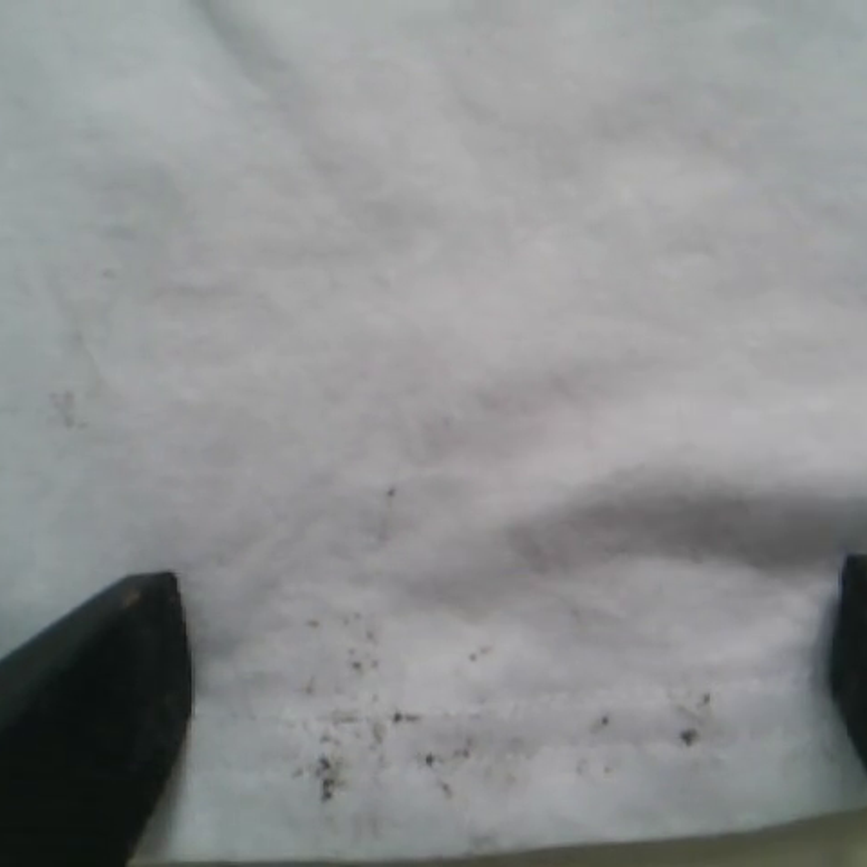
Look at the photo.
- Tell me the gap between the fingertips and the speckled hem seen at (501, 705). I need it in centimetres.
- approx 1.2 centimetres
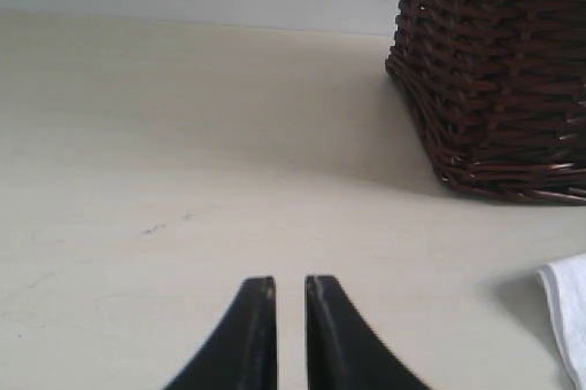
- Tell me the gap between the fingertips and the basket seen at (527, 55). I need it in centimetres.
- approx 29.1 centimetres
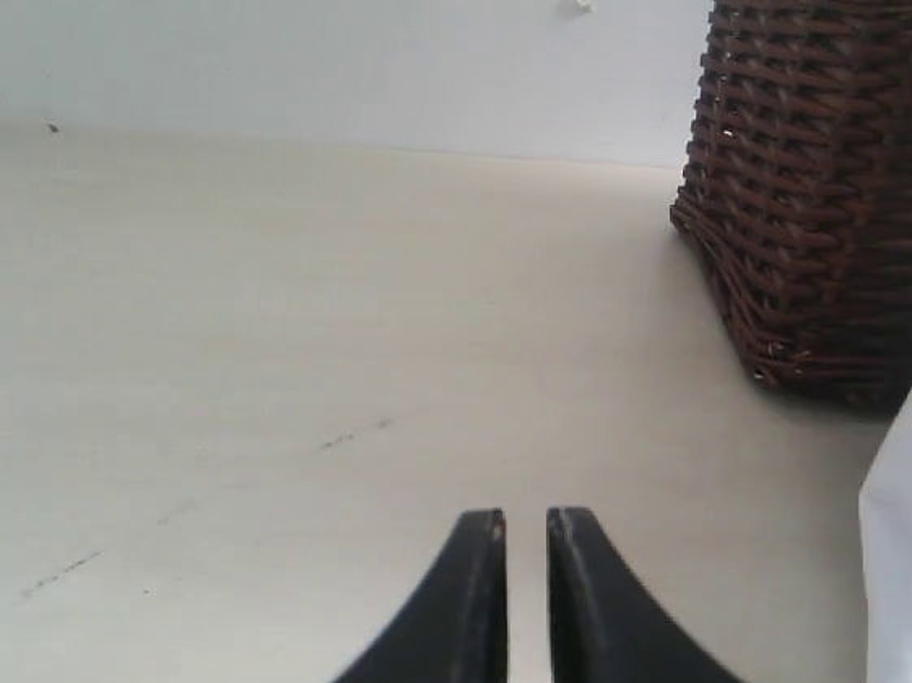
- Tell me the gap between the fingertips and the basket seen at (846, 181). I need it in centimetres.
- approx 28.9 centimetres
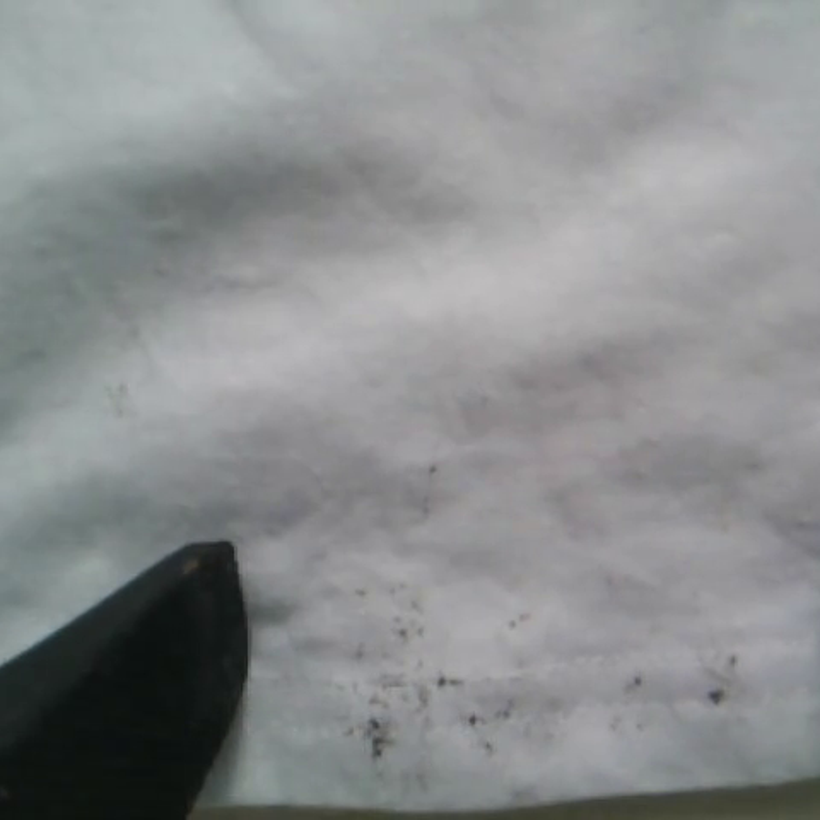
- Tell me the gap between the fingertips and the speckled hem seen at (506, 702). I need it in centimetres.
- approx 1.9 centimetres
